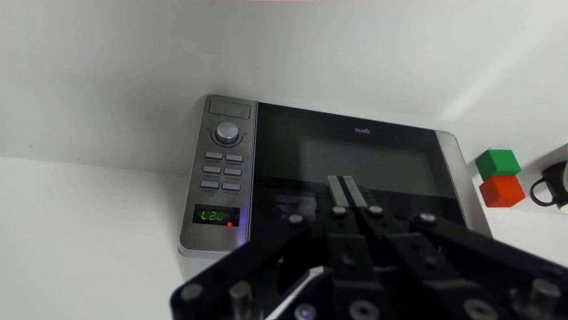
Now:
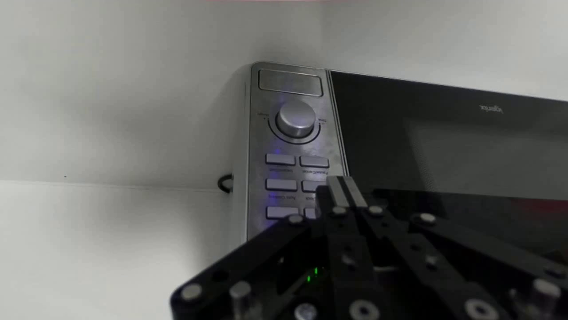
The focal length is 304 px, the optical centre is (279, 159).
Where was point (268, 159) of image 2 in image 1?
[206, 155]
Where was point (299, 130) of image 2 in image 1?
[228, 139]
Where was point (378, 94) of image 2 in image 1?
[286, 118]
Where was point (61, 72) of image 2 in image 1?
[86, 92]
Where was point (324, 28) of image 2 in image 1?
[251, 77]
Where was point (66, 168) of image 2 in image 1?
[80, 153]
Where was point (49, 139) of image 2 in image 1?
[71, 133]
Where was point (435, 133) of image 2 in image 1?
[317, 145]
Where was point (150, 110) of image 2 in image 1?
[142, 118]
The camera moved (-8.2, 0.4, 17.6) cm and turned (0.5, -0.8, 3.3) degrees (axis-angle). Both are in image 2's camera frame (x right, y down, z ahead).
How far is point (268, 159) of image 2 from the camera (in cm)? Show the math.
Match in image 1: (206, 155)
Lens distortion: small
Corrected for the turn = (206, 155) rotated by (-0.5, 0.8, -3.3) degrees = (210, 162)
Disparity in x = 210 − 268 = -58 px
Pixels from centre = 210 − 279 = -69 px
Depth = (focal length × move right − pixels from centre × move ahead) ÷ disparity = (304 × (-8.2) − (-69) × 17.6) ÷ (-58) = (-2492.8 − (-1214.4)) ÷ (-58) = -1278.4 ÷ (-58) = 22.0 cm
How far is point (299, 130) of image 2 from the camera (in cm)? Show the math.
Match in image 1: (228, 139)
Lens distortion: small
Corrected for the turn = (228, 139) rotated by (-0.5, 0.8, -3.3) degrees = (231, 145)
Disparity in x = 231 − 299 = -68 px
Pixels from centre = 231 − 279 = -48 px
Depth = (focal length × move right − pixels from centre × move ahead) ÷ disparity = (304 × (-8.2) − (-48) × 17.6) ÷ (-68) = (-2492.8 − (-844.8)) ÷ (-68) = -1648 ÷ (-68) = 24.2 cm
